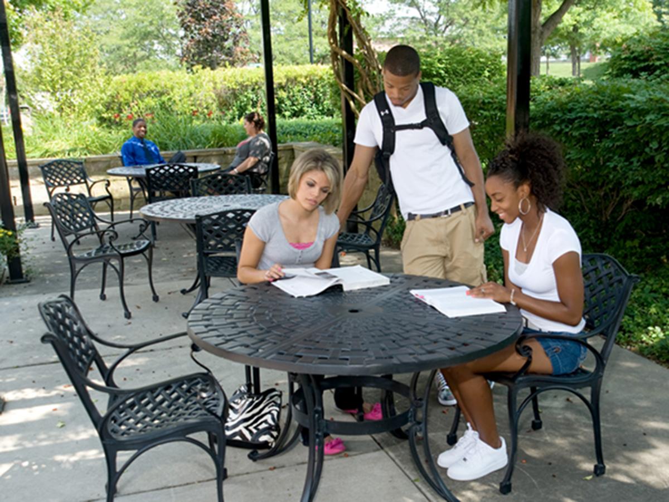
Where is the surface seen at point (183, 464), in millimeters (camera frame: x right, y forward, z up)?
(-688, 3258, -973)

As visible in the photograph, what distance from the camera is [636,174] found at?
17.2ft

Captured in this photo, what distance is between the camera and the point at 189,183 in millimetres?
8109

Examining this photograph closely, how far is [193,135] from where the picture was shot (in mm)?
12562

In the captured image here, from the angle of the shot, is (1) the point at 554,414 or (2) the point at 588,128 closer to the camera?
(1) the point at 554,414

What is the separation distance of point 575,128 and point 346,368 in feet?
13.4

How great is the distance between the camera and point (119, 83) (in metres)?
18.0

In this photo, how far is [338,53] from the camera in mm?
8203

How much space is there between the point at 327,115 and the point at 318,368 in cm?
1995

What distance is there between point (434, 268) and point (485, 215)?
1.31 feet

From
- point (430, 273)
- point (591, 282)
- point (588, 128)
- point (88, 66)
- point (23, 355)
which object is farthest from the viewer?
point (88, 66)

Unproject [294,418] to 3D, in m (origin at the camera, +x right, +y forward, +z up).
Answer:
(-0.17, 3.01, -0.70)

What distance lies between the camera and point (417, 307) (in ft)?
9.89

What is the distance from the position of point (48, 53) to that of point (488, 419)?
47.6 feet

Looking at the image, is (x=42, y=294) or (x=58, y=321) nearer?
(x=58, y=321)

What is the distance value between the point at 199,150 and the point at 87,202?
5559mm

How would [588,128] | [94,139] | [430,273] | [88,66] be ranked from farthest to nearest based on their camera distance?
1. [88,66]
2. [94,139]
3. [588,128]
4. [430,273]

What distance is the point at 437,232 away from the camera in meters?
3.83

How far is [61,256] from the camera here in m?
7.97

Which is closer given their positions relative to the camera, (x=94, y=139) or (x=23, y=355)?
(x=23, y=355)

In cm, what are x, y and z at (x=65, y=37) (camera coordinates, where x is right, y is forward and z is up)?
(-577, 1533, 459)

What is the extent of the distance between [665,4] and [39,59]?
1420 inches

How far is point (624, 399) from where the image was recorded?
3838 mm
